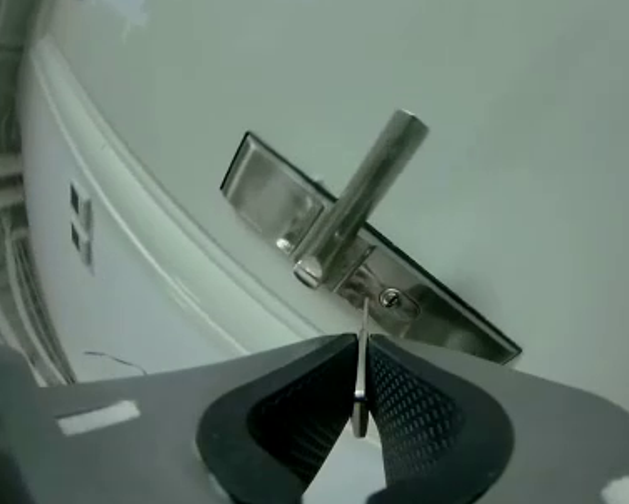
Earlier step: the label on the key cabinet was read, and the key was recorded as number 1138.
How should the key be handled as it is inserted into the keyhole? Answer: Align it carefully and avoid forcing it.
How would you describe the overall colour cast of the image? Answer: Slightly green and muted.
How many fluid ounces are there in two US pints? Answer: There are 32 US fluid ounces in two US pints.
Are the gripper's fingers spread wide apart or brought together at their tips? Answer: The gripper's fingers are brought together at their tips.
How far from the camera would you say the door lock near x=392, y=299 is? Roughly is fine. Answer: 8 in
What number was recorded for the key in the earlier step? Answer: The key was recorded as number 1138.
